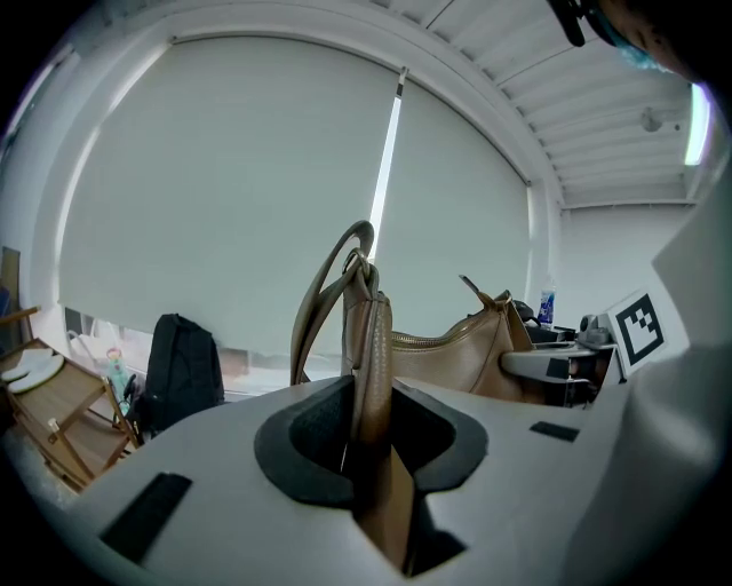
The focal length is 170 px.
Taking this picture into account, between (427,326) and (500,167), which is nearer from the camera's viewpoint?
(427,326)

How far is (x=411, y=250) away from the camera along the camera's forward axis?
815mm

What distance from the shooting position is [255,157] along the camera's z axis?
51.0cm

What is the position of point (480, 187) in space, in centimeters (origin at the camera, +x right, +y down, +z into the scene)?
(83.6, -77.2, 102.8)

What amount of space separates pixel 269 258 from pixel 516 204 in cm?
212.7

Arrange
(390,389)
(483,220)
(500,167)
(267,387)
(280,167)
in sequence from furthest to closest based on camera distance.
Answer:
(500,167)
(483,220)
(267,387)
(280,167)
(390,389)

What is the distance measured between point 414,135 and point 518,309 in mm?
1049

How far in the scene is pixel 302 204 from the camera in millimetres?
617

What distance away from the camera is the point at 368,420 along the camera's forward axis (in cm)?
8.3

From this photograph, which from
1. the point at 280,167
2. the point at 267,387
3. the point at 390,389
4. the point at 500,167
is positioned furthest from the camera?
the point at 500,167

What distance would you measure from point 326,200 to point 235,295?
521 mm

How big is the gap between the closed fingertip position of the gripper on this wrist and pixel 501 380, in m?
0.163

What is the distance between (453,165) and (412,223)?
592mm

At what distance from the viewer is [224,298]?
53.7 centimetres

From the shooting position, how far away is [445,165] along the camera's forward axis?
0.873 metres

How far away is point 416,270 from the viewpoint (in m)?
0.838

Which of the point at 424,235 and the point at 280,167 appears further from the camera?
the point at 424,235

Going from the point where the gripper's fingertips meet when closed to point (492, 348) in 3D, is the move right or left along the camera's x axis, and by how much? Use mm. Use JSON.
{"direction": "right", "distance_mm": 134}

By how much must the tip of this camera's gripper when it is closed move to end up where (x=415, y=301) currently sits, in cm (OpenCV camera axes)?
(23.2, 0.0, 74.0)

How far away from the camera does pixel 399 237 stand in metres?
0.785

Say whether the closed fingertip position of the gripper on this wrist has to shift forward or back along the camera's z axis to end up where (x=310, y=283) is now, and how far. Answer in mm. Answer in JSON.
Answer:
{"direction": "forward", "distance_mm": 560}

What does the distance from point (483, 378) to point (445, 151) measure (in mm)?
1274

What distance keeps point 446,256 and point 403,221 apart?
1.094 feet

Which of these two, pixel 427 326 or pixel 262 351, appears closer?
pixel 262 351

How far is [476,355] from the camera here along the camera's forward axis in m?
0.160

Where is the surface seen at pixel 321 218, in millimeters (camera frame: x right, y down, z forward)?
(-187, -296, 655)

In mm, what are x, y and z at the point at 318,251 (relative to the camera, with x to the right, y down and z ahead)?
(-200, -160, 667)
